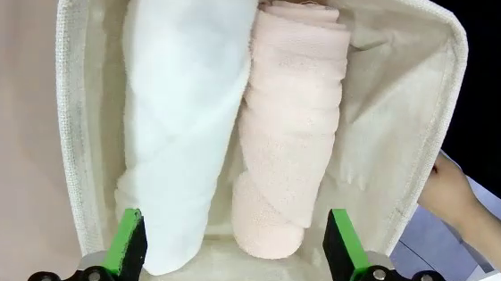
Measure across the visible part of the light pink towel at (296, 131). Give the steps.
Actual span ≈ 6.8 cm
Endpoints: (239, 122), (334, 138)
Span in the image = √((334 − 239)² + (138 − 122)²) = 96 px
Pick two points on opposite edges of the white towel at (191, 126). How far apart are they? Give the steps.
Actual span ≈ 6.9 cm
Endpoints: (124, 118), (230, 131)
Span in the image = √((230 − 124)² + (131 − 118)²) = 107 px
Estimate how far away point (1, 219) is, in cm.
28.4
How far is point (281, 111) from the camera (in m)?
0.206
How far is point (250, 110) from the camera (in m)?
0.217
